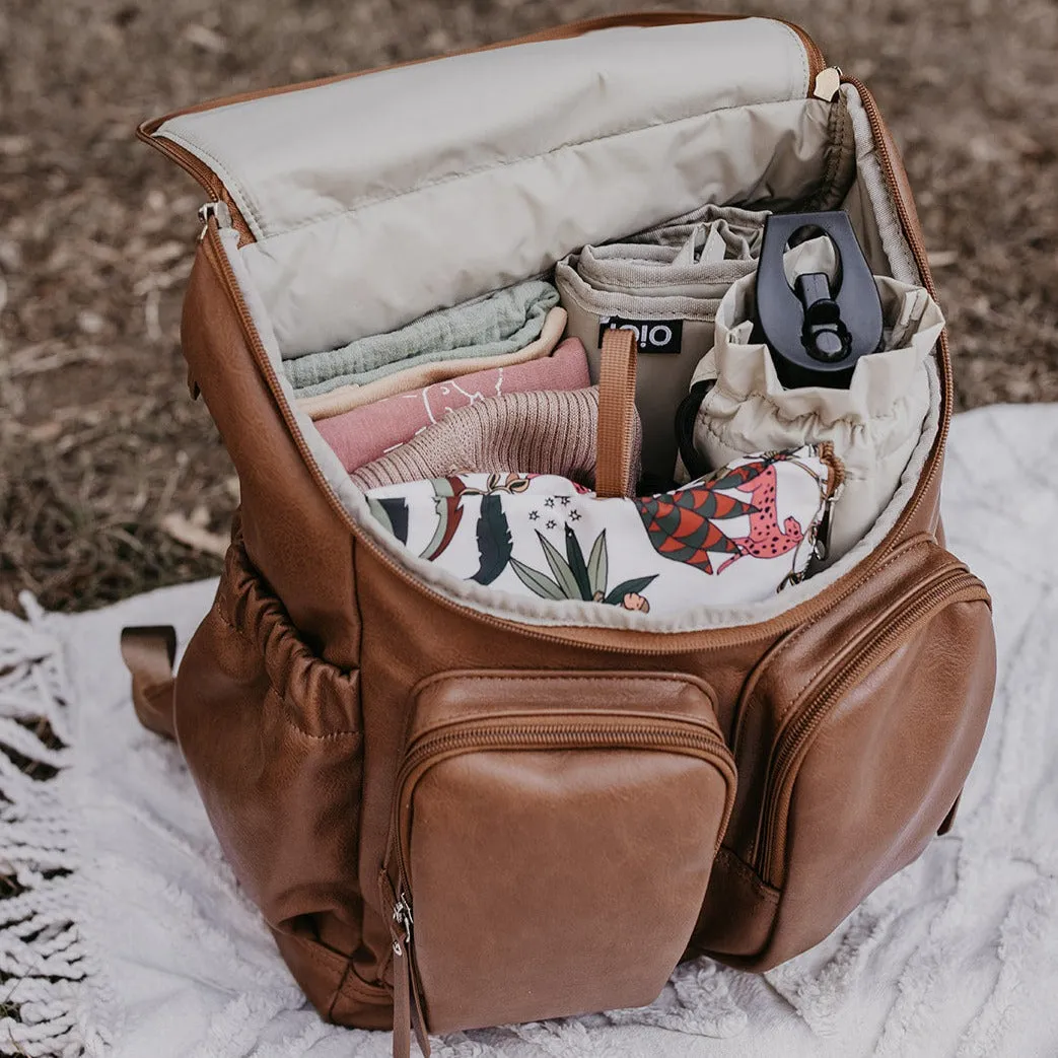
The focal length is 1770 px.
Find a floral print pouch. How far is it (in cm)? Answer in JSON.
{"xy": [625, 538], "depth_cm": 74.9}
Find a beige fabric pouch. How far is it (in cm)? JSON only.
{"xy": [820, 410], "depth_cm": 75.6}
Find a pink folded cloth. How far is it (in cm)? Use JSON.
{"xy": [443, 399], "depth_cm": 81.2}
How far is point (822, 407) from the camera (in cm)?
75.4
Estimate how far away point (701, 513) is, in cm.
74.4
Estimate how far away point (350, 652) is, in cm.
73.5
